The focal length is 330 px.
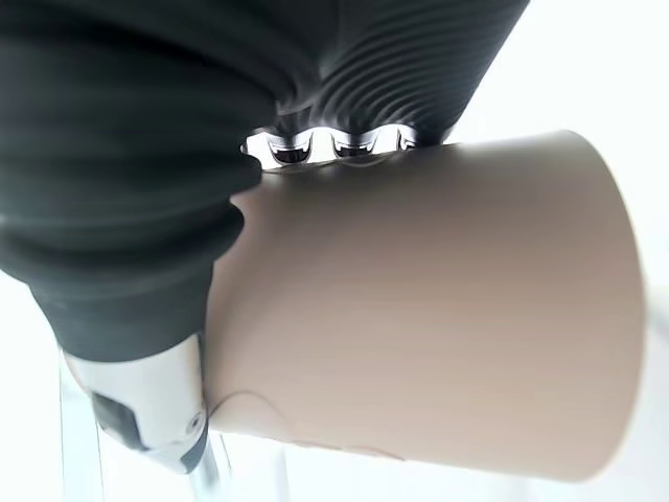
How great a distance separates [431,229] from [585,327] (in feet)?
0.122

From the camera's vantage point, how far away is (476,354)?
2.92 inches

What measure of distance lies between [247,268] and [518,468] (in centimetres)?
8.7

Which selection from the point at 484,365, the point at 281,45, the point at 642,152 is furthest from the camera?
the point at 642,152

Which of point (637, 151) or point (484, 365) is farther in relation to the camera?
point (637, 151)

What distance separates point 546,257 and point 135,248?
81mm

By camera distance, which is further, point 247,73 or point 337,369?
point 337,369

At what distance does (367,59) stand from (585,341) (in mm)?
73

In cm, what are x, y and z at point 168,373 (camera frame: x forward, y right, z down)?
(7.2, -3.2, 2.3)

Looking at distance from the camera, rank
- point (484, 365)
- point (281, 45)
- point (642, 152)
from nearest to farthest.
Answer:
point (281, 45)
point (484, 365)
point (642, 152)

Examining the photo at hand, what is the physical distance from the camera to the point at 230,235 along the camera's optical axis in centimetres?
6.4

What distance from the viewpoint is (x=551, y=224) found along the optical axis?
0.072 metres

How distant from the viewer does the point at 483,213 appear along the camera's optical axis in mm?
76

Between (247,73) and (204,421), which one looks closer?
(247,73)

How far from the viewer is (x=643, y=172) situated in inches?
12.19

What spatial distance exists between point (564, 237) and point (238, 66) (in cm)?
7.2

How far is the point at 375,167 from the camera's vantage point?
8.9cm

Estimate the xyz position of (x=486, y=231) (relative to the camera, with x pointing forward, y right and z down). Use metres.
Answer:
(0.075, 0.038, -0.008)

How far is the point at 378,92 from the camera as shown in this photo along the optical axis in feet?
0.252

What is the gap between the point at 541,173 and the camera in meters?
0.076

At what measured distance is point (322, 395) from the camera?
0.084 m

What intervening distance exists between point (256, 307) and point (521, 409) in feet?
0.219

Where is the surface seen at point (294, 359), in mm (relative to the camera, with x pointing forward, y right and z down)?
(84, -6, 23)
